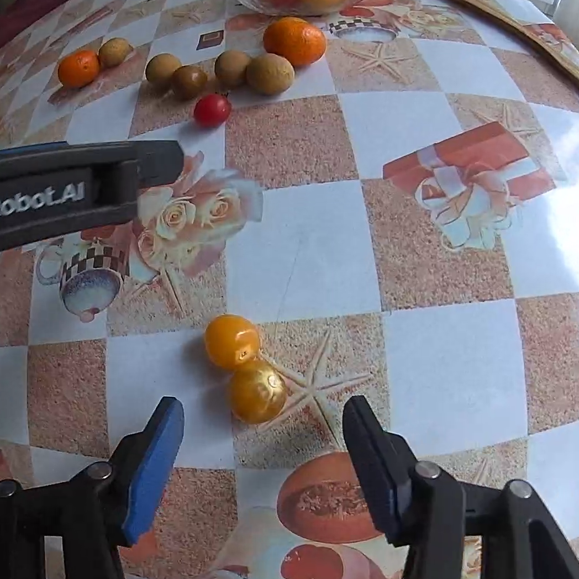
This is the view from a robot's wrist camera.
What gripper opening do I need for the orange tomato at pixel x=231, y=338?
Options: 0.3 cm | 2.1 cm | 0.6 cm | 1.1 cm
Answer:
2.1 cm
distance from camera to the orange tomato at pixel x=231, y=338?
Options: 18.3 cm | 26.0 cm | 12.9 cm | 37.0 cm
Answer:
12.9 cm
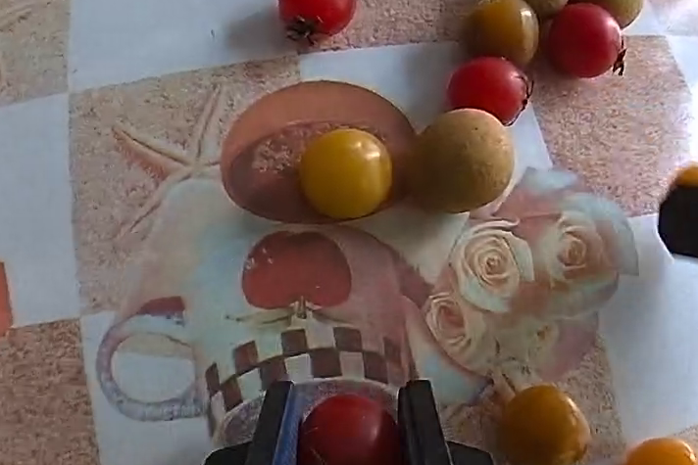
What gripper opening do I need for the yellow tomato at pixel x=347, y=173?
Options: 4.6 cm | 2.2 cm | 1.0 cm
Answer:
2.2 cm
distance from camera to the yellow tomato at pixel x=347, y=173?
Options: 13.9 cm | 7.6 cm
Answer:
13.9 cm
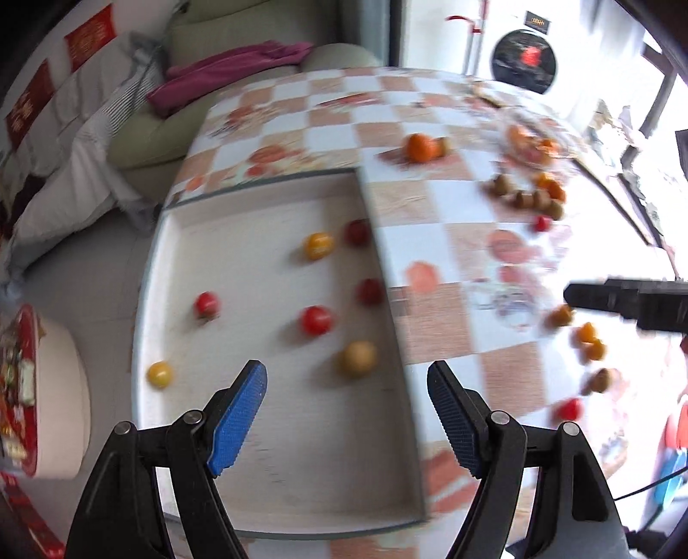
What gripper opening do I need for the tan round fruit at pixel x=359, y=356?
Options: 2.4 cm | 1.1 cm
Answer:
2.4 cm
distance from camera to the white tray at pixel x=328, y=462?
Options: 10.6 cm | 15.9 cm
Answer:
15.9 cm
